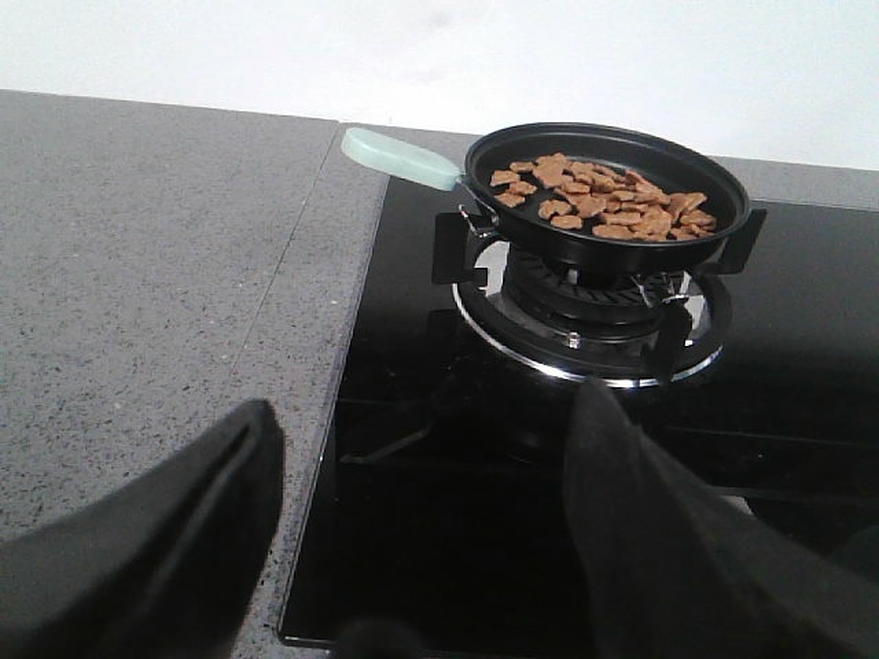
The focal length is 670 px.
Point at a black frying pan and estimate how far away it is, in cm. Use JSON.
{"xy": [676, 168], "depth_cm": 44.7}
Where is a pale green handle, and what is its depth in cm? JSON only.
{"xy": [386, 154], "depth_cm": 33.3}
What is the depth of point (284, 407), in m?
0.353
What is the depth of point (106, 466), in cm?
31.5
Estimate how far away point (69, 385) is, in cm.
35.4
